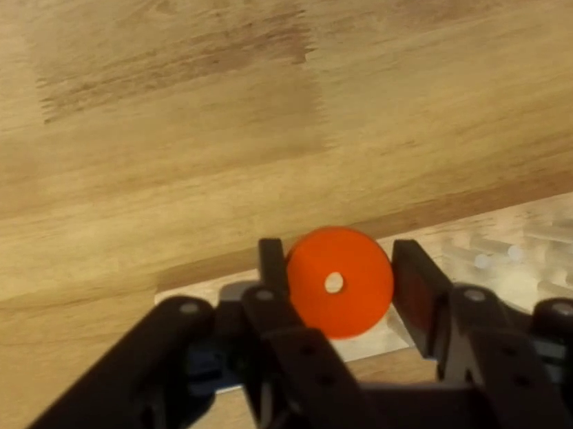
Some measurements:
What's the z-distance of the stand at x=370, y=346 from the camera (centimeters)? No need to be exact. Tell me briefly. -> 25 cm or so.
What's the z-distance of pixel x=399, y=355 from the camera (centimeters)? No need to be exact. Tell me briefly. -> 26 cm or so.
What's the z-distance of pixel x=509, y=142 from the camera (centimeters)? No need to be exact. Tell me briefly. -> 26 cm or so.
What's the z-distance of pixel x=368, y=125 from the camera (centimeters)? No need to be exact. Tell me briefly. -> 25 cm or so.
